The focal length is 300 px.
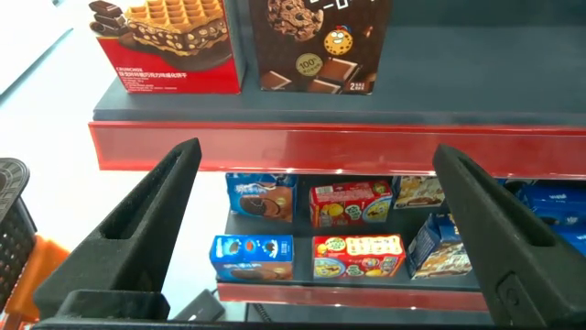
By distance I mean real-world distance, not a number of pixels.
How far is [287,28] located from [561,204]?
0.524 metres

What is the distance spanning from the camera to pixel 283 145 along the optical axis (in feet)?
0.746

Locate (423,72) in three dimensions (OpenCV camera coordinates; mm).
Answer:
(110, -81, 250)

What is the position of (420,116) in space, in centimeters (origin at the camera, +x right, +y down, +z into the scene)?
(9.4, -3.9, 22.0)

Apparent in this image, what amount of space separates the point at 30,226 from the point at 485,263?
0.377 meters

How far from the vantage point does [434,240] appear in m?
0.429

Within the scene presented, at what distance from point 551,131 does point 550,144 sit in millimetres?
10

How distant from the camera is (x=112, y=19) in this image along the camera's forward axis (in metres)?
0.196

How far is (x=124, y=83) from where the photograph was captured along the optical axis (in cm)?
23.6

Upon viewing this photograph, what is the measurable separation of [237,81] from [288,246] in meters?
0.316

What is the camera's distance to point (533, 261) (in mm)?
74

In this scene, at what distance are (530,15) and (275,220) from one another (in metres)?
0.472

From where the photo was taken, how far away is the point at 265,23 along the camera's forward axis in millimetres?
195

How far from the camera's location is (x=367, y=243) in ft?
1.583

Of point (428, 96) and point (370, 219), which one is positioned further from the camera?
point (370, 219)

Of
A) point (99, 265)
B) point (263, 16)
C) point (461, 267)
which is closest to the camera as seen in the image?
point (99, 265)

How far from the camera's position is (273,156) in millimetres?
232

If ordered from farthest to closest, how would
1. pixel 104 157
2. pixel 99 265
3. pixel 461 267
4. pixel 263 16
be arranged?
pixel 461 267 → pixel 104 157 → pixel 263 16 → pixel 99 265

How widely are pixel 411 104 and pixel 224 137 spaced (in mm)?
143

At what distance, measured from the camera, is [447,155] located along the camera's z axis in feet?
0.382

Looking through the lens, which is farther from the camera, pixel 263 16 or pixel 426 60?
pixel 426 60

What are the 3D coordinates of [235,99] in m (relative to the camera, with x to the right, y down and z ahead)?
(-0.044, -0.054, 0.233)

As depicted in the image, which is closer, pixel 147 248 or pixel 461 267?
pixel 147 248
